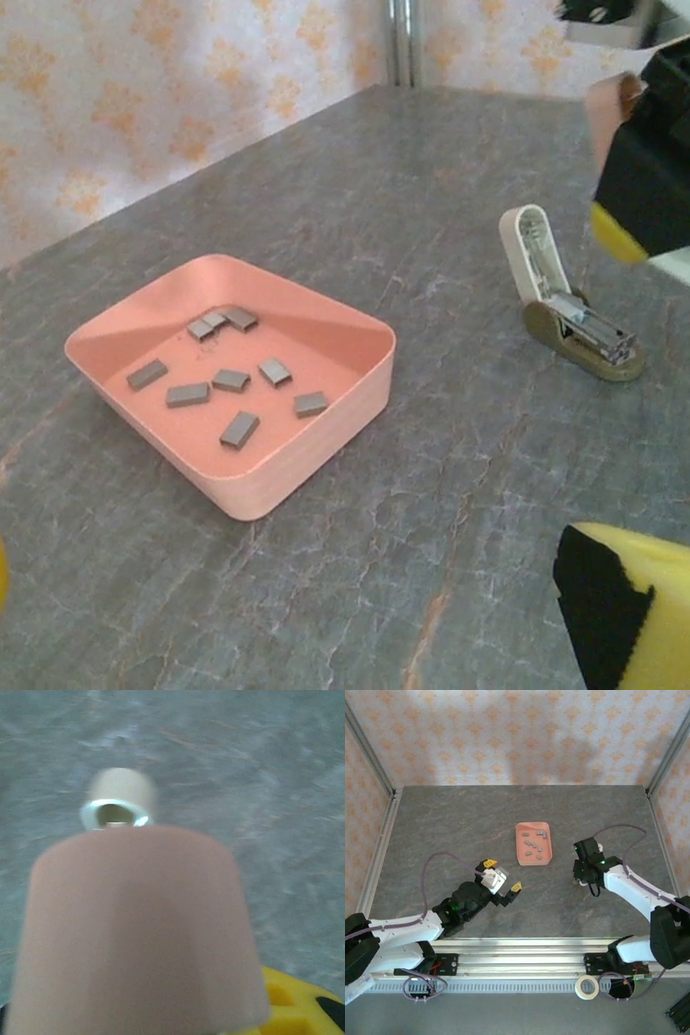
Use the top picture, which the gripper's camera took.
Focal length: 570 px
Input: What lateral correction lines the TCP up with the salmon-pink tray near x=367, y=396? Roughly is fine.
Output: Around 5 cm to the right.
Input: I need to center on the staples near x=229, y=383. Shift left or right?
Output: Left, I think.
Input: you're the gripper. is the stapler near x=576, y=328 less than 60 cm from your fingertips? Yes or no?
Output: yes
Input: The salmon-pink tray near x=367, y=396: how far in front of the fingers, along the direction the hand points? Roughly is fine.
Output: Approximately 18 cm.
